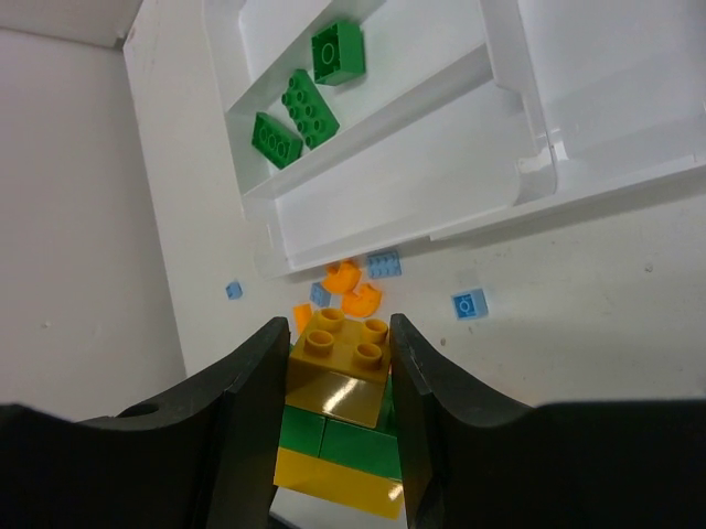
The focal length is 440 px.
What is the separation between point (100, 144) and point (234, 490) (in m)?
0.807

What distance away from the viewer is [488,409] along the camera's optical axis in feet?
0.229

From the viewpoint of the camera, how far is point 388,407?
14.2 centimetres

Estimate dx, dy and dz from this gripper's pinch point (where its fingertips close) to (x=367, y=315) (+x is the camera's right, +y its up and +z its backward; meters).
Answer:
(0.015, -0.018, -0.187)

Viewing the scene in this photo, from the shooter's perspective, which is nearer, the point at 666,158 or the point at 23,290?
the point at 666,158

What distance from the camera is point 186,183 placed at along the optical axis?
57.5cm

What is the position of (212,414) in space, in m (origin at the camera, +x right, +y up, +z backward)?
(-0.023, -0.024, -0.071)

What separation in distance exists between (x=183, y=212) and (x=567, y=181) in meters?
0.518

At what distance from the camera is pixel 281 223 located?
40.8 centimetres

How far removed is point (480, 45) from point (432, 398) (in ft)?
0.592

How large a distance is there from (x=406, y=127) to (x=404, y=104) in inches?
1.17

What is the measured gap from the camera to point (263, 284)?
18.02 inches

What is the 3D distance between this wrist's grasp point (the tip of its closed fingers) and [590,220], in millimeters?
139

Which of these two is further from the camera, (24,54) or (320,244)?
(24,54)

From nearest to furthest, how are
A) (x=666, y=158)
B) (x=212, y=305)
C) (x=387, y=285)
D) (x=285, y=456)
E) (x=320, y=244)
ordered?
(x=285, y=456)
(x=666, y=158)
(x=387, y=285)
(x=320, y=244)
(x=212, y=305)

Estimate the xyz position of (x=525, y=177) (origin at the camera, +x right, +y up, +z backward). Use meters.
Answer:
(0.075, 0.040, -0.191)

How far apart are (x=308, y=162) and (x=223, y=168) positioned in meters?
0.199

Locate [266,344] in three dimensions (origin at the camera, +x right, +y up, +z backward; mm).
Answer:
(-23, -20, -113)

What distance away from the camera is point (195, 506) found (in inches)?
2.52

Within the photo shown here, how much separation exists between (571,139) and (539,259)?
0.062m

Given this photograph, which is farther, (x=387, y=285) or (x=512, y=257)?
(x=387, y=285)

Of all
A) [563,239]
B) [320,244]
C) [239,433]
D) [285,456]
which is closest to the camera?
[239,433]

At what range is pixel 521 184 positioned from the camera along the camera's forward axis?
0.623ft

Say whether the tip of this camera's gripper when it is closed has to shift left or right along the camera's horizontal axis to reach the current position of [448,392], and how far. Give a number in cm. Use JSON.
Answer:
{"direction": "right", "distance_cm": 2.2}

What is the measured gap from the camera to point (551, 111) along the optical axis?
0.211 meters

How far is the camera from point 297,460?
0.147 m

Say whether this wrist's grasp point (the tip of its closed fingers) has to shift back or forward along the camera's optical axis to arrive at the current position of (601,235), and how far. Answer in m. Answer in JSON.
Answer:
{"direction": "forward", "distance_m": 0.056}
